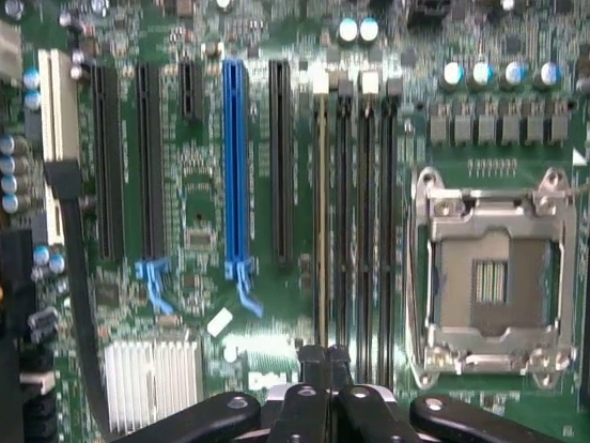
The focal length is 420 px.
Estimate, in the real 3D scene, the distance from the spot at pixel (82,219) to the ram at (323,224).
(A) 0.11 meters (B) 0.22 meters (C) 0.06 meters
(A)
is the spot at pixel (355,315) closer than 0.1 meters to the camera
(A) Yes (B) No
(B)
Estimate depth: the ram at (323,224).
(A) 0.35 meters (B) 0.20 meters (C) 0.64 meters
(B)
Estimate depth: the spot at pixel (219,225).
(A) 0.37 meters (B) 0.20 meters
(B)
is the spot at pixel (59,299) further away than 0.4 meters from cam
(A) Yes (B) No
(B)
